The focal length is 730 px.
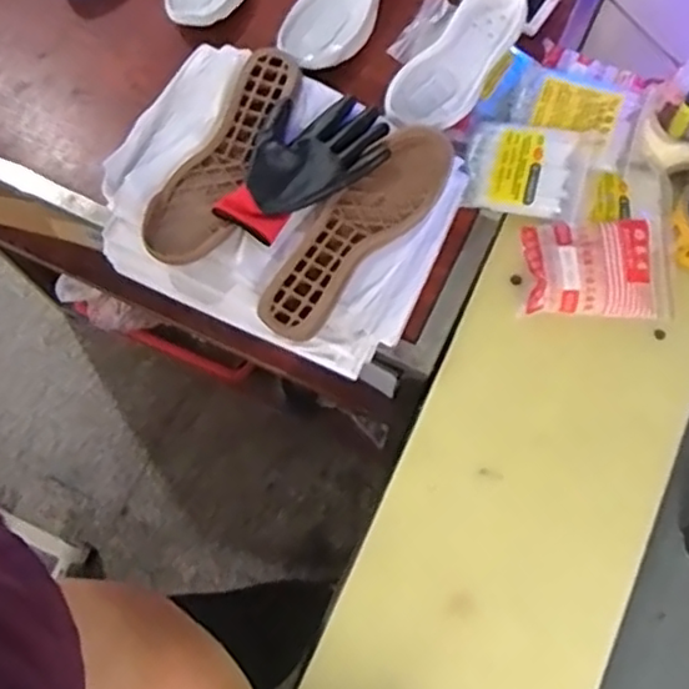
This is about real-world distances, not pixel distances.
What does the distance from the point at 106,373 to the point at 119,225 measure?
824 millimetres

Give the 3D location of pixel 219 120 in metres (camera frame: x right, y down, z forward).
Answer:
(-0.145, -0.259, 0.845)

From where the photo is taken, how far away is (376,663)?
74.2 cm

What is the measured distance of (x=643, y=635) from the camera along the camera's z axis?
793 millimetres

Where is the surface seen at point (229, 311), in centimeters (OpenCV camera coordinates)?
(-13.0, -3.7, 82.4)

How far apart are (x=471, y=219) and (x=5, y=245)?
2.730ft

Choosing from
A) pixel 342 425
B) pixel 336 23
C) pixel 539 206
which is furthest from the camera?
pixel 342 425

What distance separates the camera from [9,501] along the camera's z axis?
1.554m

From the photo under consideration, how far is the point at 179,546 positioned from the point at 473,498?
87.1 cm

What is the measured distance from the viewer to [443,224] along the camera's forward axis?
2.716 ft

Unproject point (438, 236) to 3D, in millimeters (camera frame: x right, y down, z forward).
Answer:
(107, -122, 826)

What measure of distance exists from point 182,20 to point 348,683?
2.657ft

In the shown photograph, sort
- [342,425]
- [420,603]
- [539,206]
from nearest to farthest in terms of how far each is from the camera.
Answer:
[420,603] < [539,206] < [342,425]

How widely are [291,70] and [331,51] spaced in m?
0.095

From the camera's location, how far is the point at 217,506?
155.1 cm

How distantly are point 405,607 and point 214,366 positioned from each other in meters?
0.759

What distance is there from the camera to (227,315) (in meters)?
0.825

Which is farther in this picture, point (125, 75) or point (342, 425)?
point (342, 425)

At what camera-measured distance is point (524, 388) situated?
31.94 inches

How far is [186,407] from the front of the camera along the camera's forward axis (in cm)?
156.2

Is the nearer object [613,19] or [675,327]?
[675,327]

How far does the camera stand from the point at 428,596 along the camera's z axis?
75.7 cm

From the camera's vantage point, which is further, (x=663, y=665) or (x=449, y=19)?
(x=449, y=19)
